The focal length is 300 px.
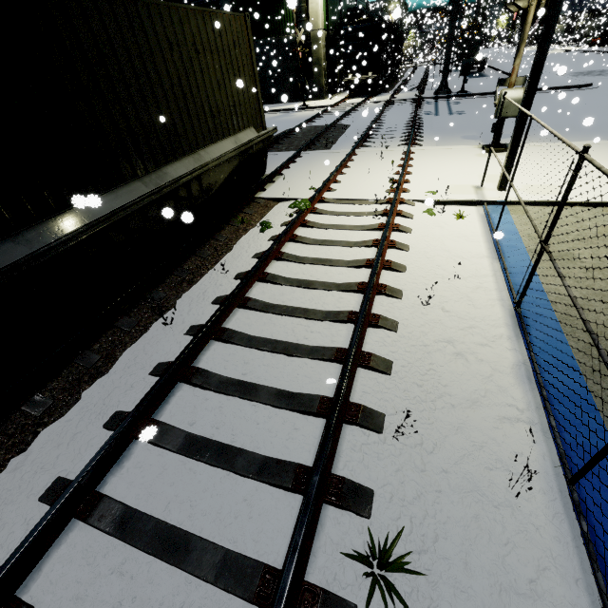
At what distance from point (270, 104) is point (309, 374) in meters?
33.9

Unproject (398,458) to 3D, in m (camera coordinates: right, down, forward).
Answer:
(0.91, 1.49, 2.94)

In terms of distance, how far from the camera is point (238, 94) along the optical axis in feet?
26.1

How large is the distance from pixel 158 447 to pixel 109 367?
5.94ft

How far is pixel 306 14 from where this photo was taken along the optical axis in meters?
24.4

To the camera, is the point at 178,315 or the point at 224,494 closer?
the point at 224,494

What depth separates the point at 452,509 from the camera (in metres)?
2.63

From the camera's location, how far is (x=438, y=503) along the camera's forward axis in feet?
8.74

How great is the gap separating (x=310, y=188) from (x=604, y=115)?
1505 cm

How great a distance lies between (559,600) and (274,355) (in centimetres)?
325

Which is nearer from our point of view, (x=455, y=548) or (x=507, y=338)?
(x=455, y=548)

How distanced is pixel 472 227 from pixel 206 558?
7061 mm

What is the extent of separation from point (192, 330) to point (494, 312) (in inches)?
176

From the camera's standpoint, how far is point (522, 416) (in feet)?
10.5

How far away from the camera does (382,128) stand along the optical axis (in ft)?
51.3

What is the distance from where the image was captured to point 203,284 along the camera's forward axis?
5.81 metres

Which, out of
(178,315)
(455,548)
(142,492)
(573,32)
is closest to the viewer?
(455,548)

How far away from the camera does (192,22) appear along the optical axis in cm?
614

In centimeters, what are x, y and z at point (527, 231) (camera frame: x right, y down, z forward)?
(451, -147, 613)

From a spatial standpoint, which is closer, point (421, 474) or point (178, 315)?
point (421, 474)

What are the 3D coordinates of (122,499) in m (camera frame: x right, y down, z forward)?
(-1.72, 1.84, 2.87)

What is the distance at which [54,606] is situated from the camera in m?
2.31

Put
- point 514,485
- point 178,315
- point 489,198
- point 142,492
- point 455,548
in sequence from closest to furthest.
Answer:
point 455,548 < point 514,485 < point 142,492 < point 178,315 < point 489,198
